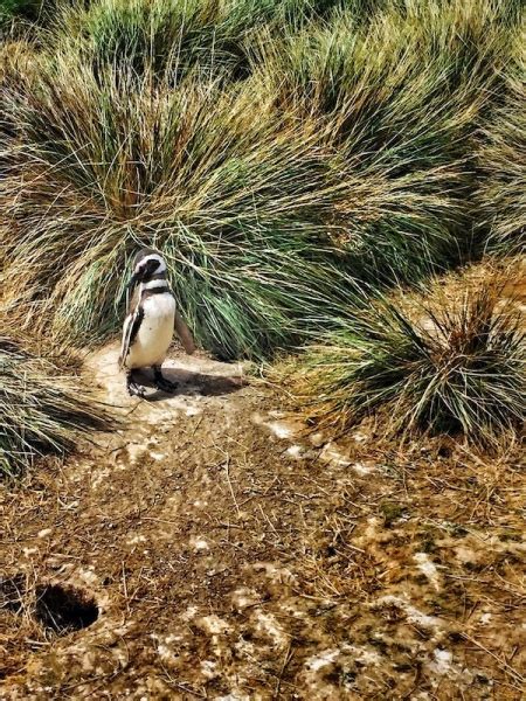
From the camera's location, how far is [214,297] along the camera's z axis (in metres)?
4.63

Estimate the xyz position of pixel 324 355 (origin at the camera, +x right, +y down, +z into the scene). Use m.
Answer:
(0.28, 0.02, 4.29)

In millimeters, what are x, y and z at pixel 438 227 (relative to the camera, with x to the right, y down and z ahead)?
(993, -696, 5355)

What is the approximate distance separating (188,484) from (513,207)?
2935 mm

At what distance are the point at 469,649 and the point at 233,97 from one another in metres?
3.90

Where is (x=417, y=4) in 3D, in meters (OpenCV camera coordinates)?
(1.13, -2.54, 6.95)

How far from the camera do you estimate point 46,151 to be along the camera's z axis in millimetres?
5094

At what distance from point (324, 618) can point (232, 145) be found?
2.97 metres

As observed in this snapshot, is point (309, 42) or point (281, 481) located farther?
point (309, 42)

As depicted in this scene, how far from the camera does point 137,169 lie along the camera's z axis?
16.2 feet

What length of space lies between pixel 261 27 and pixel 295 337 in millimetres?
2998

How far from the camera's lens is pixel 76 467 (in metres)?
3.74

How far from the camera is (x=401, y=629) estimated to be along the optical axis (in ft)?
9.08

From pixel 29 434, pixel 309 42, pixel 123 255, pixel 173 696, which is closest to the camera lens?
pixel 173 696

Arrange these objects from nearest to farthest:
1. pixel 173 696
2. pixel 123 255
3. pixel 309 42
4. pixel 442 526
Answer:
1. pixel 173 696
2. pixel 442 526
3. pixel 123 255
4. pixel 309 42

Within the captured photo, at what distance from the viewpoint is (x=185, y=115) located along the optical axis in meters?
5.14

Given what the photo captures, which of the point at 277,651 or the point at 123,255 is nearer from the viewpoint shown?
the point at 277,651

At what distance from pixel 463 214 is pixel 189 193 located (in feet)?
5.37

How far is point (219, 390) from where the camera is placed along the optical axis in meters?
4.29

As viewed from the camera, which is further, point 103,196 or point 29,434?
point 103,196

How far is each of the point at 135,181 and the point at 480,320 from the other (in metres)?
2.02

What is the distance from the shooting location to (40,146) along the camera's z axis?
17.0ft

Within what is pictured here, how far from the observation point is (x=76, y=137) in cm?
507
